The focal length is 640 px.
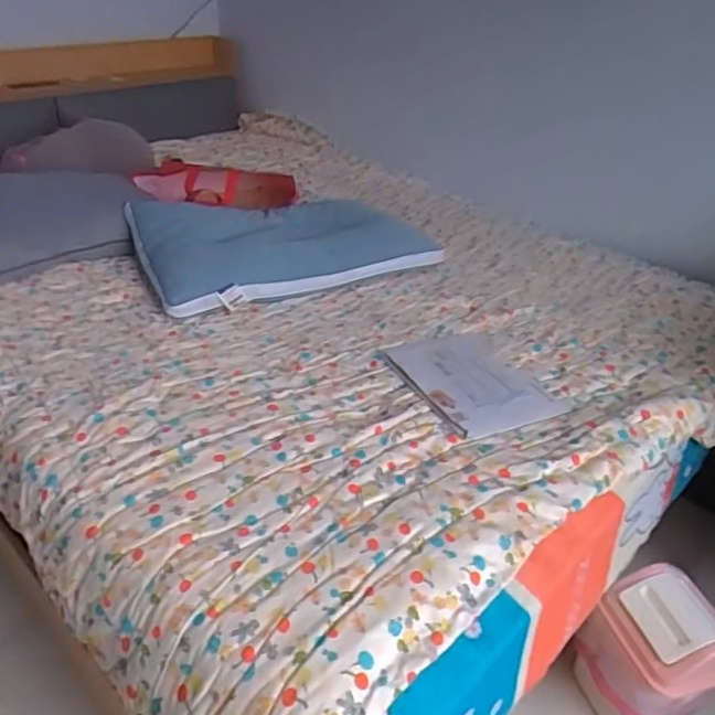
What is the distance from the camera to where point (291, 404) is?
1.129m

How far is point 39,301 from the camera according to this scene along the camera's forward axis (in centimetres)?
142.8

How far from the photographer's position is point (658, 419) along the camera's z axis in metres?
1.108

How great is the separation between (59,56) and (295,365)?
1535mm

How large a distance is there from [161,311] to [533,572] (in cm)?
94.0

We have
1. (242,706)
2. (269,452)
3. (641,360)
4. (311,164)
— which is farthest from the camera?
(311,164)

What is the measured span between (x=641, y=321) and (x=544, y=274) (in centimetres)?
28.4

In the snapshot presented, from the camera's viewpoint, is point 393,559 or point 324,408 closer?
point 393,559

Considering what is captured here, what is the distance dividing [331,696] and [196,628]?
186 mm

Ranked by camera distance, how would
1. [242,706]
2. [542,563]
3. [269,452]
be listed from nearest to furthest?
[242,706] < [542,563] < [269,452]

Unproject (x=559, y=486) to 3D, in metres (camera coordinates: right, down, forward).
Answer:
(0.305, 0.193, 0.966)

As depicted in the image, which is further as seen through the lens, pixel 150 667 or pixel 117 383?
pixel 117 383

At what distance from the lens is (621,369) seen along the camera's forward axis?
4.158 feet

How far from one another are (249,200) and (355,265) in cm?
55.8

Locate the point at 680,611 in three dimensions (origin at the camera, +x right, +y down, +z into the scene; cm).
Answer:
(55.5, 43.7, 110.4)

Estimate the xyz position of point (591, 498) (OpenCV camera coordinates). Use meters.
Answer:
(0.350, 0.210, 0.959)

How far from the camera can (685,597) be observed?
43.95 inches

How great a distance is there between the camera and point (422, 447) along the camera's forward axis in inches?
40.91

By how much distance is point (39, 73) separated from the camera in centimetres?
212.0

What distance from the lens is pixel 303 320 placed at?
1.427m

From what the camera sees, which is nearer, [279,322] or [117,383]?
[117,383]

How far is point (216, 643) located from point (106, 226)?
1.174 meters

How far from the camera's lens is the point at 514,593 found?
84.0 centimetres
